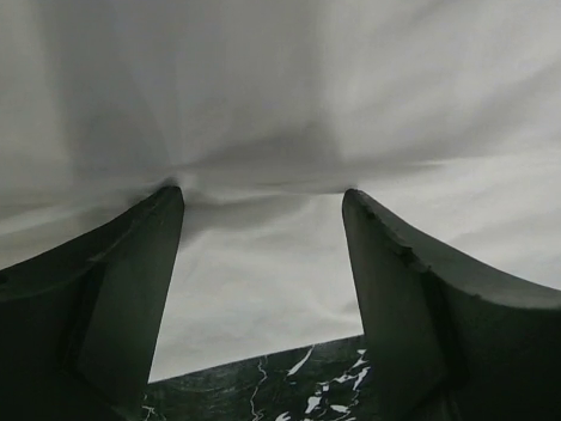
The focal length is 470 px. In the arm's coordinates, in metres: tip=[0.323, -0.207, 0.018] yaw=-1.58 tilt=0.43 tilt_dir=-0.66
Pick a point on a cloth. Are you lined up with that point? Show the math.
Cloth: at (274, 30)
Going straight down, the gripper lands at: (251, 187)
Gap right in the image ≈ 0.008 m
Gap up in the image ≈ 0.052 m
Image right, in the arm's axes = (cos(yaw), sin(yaw)) = (cos(-1.58), sin(-1.58)) = (-0.009, -1.000)
Image up, in the arm's axes = (-sin(yaw), cos(yaw)) = (1.000, -0.009)
Move = gap right × image right + gap up × image up = 0.008 × (-0.009, -1.000) + 0.052 × (1.000, -0.009) = (0.052, -0.008) m
Target = tip + move = (0.323, -0.207) + (0.052, -0.008) = (0.375, -0.215) m
Length of the move = √(0.052² + (-0.008)²) = 0.053 m
Lined up (within 0.02 m)? 0.053 ≥ 0.02, so no
